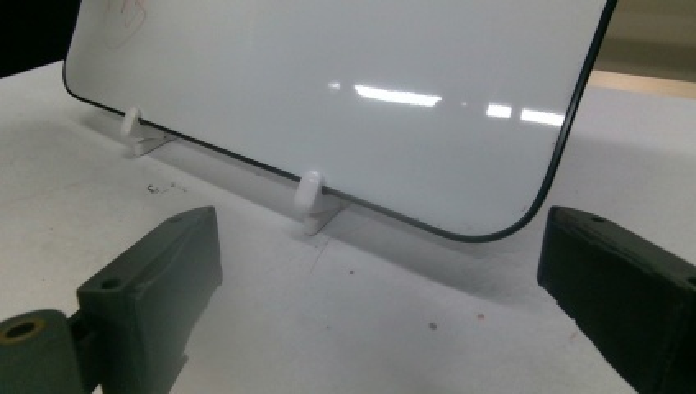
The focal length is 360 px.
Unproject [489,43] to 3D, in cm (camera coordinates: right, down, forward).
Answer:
(6.2, -6.6, 15.4)

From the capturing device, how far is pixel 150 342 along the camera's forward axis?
6.2 cm

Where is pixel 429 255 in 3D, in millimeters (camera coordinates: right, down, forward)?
(42, 30, 184)

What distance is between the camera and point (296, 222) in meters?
0.208

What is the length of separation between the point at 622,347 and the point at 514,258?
0.367ft

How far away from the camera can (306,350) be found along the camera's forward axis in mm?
149

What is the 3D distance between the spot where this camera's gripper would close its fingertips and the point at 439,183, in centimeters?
6.0

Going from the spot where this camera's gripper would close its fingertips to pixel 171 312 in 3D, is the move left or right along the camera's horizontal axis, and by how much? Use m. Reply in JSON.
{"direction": "left", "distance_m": 0.043}

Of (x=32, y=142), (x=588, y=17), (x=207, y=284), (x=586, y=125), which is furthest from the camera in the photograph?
(x=32, y=142)

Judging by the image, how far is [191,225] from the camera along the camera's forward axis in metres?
0.079

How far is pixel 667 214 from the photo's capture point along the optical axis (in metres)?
0.197

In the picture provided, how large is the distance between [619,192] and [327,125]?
0.588ft

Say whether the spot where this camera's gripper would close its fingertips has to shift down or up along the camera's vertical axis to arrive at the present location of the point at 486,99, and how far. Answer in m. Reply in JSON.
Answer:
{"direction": "up", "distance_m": 0.049}

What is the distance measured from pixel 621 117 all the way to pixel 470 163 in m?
0.208

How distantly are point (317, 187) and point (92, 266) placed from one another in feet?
0.423

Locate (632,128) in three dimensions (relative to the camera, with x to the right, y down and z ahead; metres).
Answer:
(0.214, -0.051, 0.265)

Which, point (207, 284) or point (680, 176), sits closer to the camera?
point (207, 284)

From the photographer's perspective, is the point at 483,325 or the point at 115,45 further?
the point at 115,45

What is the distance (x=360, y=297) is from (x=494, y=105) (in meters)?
0.104

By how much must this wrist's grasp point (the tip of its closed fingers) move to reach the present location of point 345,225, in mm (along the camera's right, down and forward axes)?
(-10, 10, 91)

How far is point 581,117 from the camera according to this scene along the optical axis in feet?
0.923

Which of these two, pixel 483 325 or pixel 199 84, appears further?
pixel 199 84

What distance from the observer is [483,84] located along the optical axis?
0.154 meters

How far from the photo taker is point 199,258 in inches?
3.17

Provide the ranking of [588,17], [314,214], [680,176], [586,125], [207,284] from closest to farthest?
1. [207,284]
2. [588,17]
3. [314,214]
4. [680,176]
5. [586,125]

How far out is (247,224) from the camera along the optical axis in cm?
20.9

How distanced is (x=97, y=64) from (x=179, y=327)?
12.28 inches
